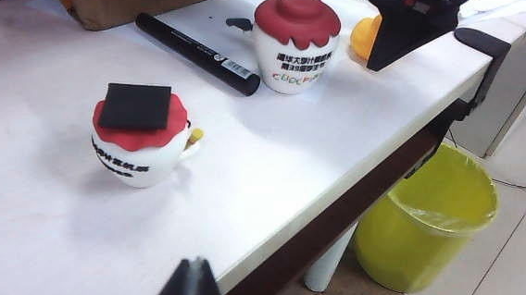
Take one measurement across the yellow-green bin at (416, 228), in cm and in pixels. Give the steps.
True size ≈ 36.2 cm
Edges: (370, 275), (479, 166)
Size in the image = √((479 − 370)² + (275 − 166)²) = 154 px
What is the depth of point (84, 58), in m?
0.35
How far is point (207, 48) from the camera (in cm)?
35.2
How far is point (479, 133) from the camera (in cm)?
132.9
